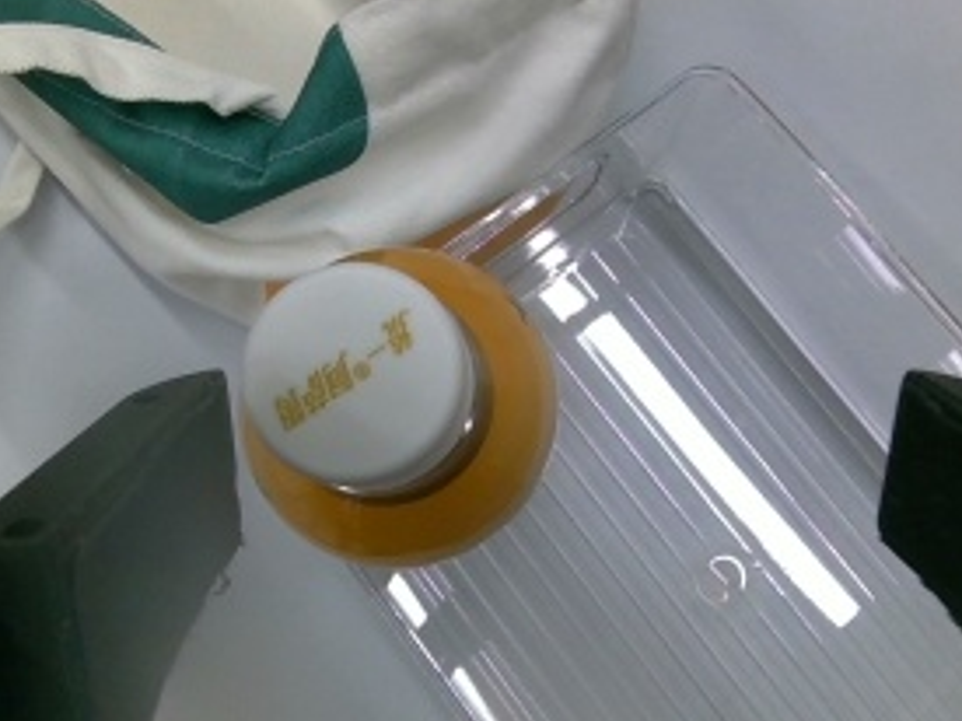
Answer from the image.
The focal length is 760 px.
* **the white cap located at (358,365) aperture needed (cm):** 3.0
